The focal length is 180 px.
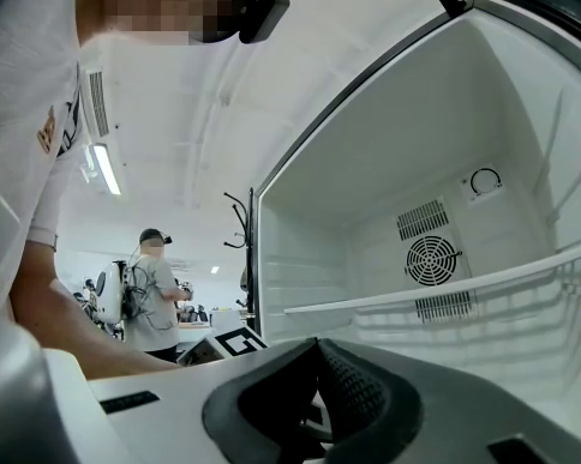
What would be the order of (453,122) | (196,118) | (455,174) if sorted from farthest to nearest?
(196,118) > (455,174) > (453,122)

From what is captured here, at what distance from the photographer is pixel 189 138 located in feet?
10.877

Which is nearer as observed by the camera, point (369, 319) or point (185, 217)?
point (369, 319)

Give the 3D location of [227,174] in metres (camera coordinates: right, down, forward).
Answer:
(-1.536, -1.400, 4.319)

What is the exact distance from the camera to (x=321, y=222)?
39.7 centimetres

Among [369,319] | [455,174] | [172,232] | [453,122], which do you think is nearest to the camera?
[453,122]

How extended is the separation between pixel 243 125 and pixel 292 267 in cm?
376.5

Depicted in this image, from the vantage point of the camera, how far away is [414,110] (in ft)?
0.571

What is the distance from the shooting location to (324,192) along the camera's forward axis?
330 mm

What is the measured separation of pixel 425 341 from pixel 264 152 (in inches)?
168.24

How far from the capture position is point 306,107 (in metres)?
3.064

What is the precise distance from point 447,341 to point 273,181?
1.284 feet

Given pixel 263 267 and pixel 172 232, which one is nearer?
pixel 263 267

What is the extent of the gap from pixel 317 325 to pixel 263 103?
3.676 meters

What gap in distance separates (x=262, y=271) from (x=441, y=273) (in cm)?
29.4

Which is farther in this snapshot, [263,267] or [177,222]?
[177,222]

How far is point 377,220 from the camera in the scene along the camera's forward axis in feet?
1.145

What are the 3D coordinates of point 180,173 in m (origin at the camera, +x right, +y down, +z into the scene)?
(-2.627, -1.421, 4.040)

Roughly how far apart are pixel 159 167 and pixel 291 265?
4904 millimetres

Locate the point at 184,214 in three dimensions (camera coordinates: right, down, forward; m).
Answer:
(-3.256, -0.588, 5.301)

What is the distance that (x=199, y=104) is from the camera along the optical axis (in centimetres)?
276.9

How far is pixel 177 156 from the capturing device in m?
3.636

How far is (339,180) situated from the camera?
0.299 m
